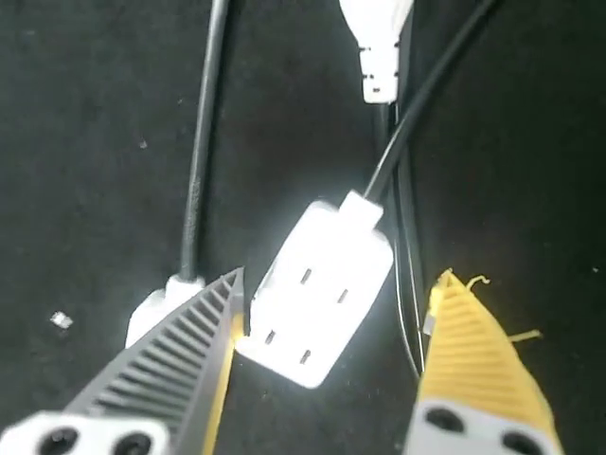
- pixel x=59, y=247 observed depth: 142 mm
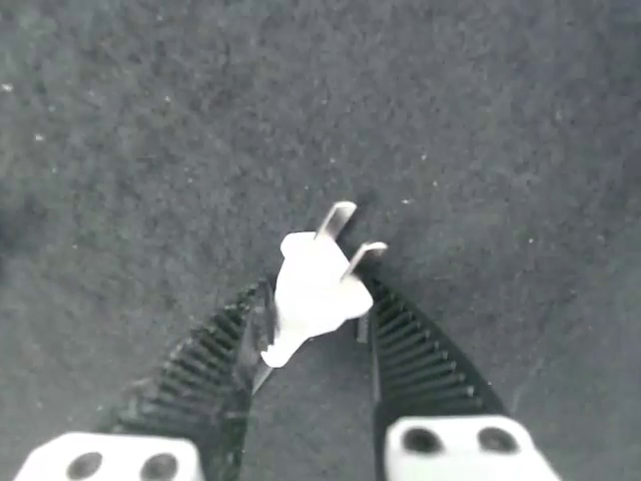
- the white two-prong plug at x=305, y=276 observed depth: 113 mm
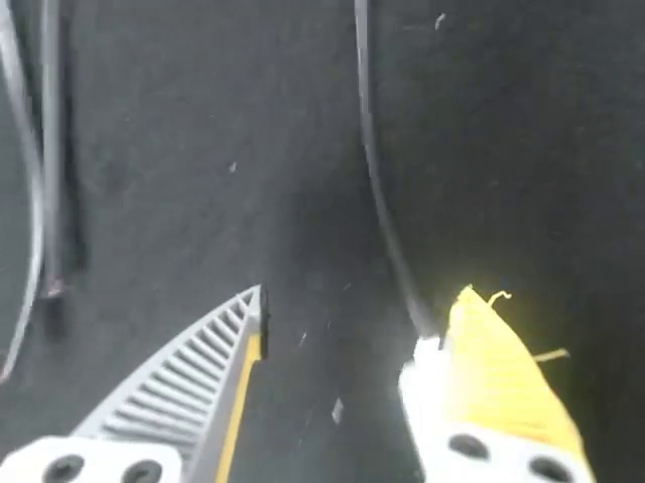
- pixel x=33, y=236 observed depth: 154 mm
